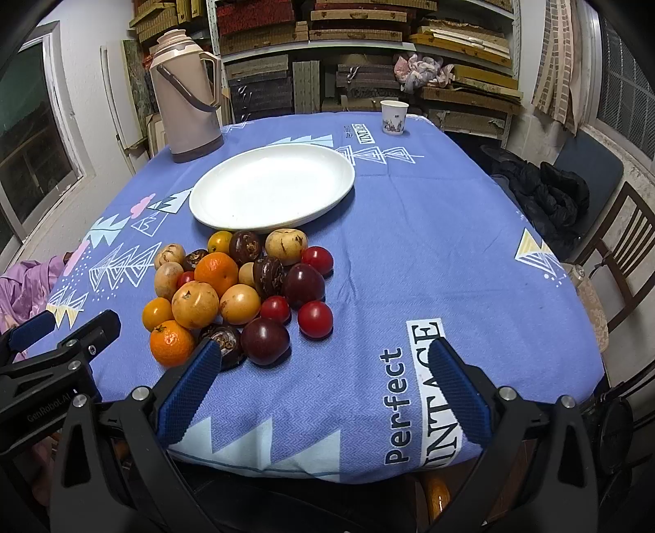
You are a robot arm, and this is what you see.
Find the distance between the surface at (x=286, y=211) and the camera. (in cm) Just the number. 34.0
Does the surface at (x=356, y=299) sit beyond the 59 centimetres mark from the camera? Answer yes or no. No.
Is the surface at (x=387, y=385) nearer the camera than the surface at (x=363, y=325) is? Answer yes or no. Yes.
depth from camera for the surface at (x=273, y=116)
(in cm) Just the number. 137.0
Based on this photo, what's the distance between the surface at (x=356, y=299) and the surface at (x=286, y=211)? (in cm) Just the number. 16.9
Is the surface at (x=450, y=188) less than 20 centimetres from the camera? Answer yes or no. No.
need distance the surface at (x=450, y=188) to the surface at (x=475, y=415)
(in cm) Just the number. 39.8
